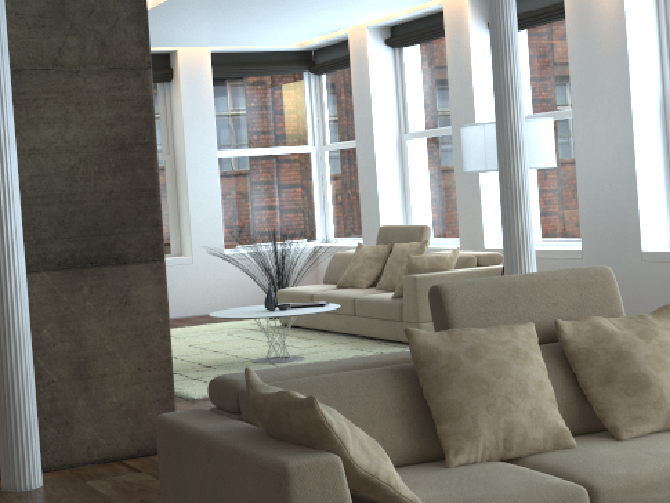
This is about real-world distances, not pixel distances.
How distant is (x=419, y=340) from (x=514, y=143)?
3066 millimetres

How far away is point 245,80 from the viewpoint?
14337mm

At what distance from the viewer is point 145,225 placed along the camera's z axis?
6278 millimetres

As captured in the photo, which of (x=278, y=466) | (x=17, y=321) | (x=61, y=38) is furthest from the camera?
(x=61, y=38)

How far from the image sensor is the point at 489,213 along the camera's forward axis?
11.4 m

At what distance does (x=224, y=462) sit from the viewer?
3.61m

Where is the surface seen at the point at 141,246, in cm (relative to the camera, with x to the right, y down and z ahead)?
(-100, -2, 627)

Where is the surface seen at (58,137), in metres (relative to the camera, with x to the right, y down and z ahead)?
(-1.39, -0.57, 6.05)

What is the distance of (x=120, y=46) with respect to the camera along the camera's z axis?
620 cm

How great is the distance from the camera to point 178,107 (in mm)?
13644

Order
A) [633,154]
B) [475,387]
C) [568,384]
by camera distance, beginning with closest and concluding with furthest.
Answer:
[475,387], [568,384], [633,154]

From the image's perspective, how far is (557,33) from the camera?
35.5ft

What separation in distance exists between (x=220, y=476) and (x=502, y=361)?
1074mm

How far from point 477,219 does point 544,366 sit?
724 centimetres

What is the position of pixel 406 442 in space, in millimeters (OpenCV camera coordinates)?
(230, 622, 4055)

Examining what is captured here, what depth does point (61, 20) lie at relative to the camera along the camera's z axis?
605cm

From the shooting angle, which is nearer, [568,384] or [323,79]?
[568,384]

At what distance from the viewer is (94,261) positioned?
20.2ft

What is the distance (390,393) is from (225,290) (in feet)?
32.3

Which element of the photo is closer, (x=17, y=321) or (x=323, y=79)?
(x=17, y=321)

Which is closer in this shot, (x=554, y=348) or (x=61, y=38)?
(x=554, y=348)

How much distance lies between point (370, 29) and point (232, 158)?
238 centimetres

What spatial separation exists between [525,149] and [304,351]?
3.47 meters
